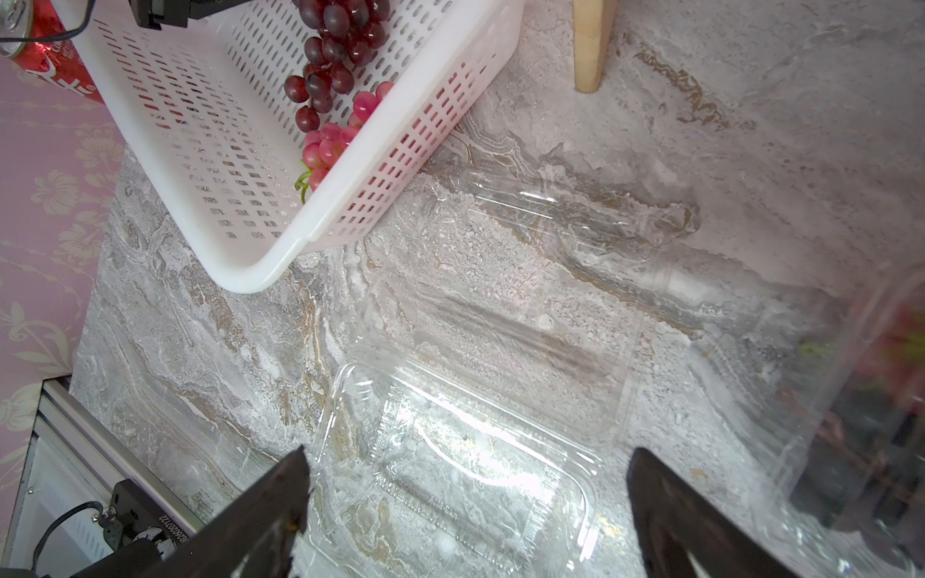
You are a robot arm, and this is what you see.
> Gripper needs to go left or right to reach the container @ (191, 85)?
Left
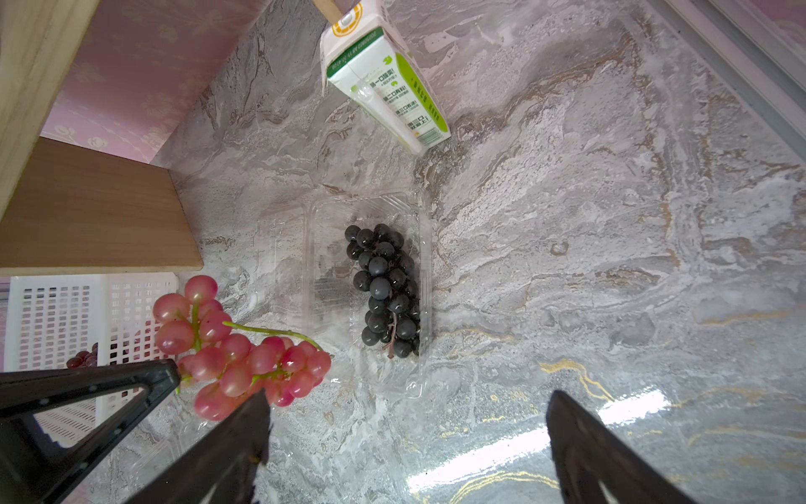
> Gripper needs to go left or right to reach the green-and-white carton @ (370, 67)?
Left
